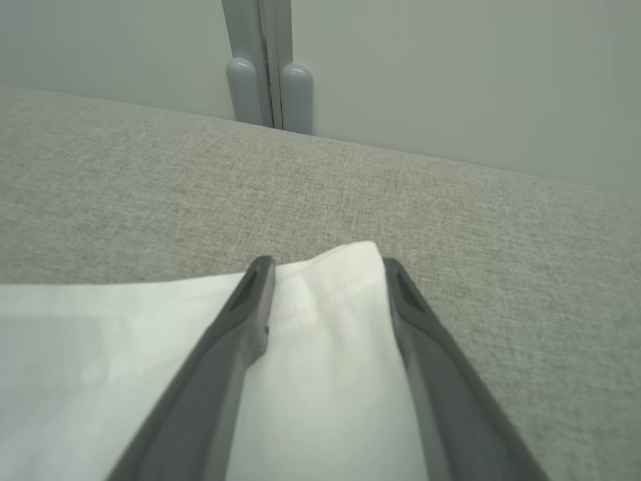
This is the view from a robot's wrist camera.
the spot at pixel (x=150, y=243) range from camera:
0.121 m
the spot at pixel (x=577, y=20) vs the spot at pixel (x=526, y=327) closest:
The spot at pixel (x=526, y=327)
sensor-to-spot at pixel (x=359, y=212) distance:
0.139 m
farthest of the spot at pixel (x=238, y=110) and the spot at pixel (x=607, y=59):
The spot at pixel (x=238, y=110)
the spot at pixel (x=332, y=105) depth value:
0.419 m
the spot at pixel (x=526, y=327) ↔ the spot at pixel (x=577, y=20) distance:
0.343 m
